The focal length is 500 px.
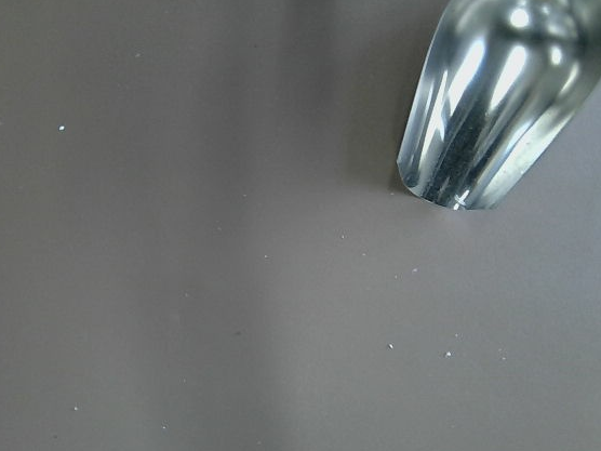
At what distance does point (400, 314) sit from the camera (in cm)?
34.4

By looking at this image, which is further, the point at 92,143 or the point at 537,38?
the point at 92,143

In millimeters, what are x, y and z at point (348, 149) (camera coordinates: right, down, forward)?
(32, -50, 333)

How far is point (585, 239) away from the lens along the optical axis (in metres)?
0.337

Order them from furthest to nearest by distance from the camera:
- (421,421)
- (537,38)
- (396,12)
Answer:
(421,421)
(396,12)
(537,38)

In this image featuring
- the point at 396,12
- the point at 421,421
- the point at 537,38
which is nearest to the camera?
the point at 537,38

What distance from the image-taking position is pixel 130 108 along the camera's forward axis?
33.2 centimetres

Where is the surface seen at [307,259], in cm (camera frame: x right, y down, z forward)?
(0.5, 2.3, 34.1)

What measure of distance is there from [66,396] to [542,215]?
1.160ft

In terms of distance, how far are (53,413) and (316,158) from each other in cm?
26.3

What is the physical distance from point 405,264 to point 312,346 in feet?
0.281

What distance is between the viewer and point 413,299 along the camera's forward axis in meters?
0.343

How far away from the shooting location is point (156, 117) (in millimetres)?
332

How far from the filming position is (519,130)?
0.306 metres

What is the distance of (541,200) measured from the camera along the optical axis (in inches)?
13.18

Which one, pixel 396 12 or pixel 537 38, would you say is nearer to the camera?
pixel 537 38

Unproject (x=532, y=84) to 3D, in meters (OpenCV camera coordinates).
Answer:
(0.137, -0.083, 0.301)

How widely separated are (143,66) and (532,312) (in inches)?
12.12

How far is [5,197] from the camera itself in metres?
0.339

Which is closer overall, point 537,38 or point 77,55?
point 537,38

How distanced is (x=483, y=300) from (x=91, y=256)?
0.888ft

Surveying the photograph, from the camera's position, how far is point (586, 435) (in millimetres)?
350

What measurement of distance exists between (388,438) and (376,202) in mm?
167
